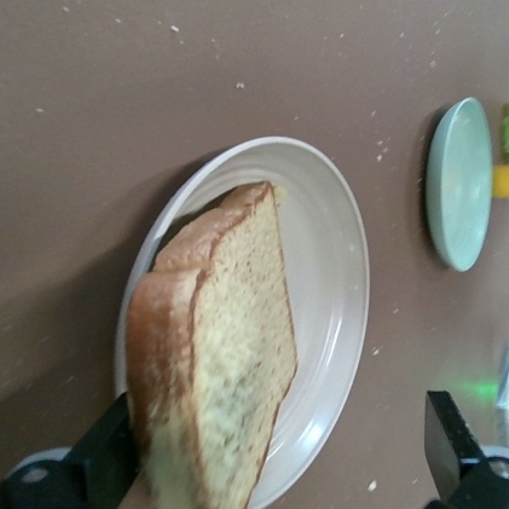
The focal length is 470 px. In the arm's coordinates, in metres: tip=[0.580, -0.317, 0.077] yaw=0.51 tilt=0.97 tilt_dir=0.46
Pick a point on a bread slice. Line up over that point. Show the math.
Bread slice: pixel (218, 341)
Where the gripper would land: (238, 384)
Error right in the picture ≈ -0.012 m
Error up in the picture ≈ 0.022 m
Picture right, in the arm's axes = (cos(yaw), sin(yaw)) = (cos(0.51), sin(0.51)) = (0.873, 0.488)
Picture up, in the arm's axes = (-sin(yaw), cos(yaw)) = (-0.488, 0.873)
Move = error right × picture right + error up × picture up = -0.012 × (0.873, 0.488) + 0.022 × (-0.488, 0.873) = (-0.021, 0.013) m
Goal = tip + move = (0.580, -0.317) + (-0.021, 0.013) = (0.559, -0.304) m
Distance to move = √((-0.021)² + 0.013²) = 0.025 m
Lined up already (within 0.02 m)? 0.025 ≥ 0.02, so no
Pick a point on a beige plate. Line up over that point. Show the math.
Beige plate: pixel (331, 232)
Where the gripper would land: (238, 384)
Error right in the picture ≈ 0.140 m
Error up in the picture ≈ 0.035 m
Picture right, in the arm's axes = (cos(yaw), sin(yaw)) = (cos(0.51), sin(0.51)) = (0.873, 0.488)
Picture up, in the arm's axes = (-sin(yaw), cos(yaw)) = (-0.488, 0.873)
Move = error right × picture right + error up × picture up = 0.140 × (0.873, 0.488) + 0.035 × (-0.488, 0.873) = (0.105, 0.099) m
Goal = tip + move = (0.580, -0.317) + (0.105, 0.099) = (0.685, -0.218) m
Distance to move = √(0.105² + 0.099²) = 0.144 m
Lined up already (within 0.02 m)? 0.144 ≥ 0.02, so no
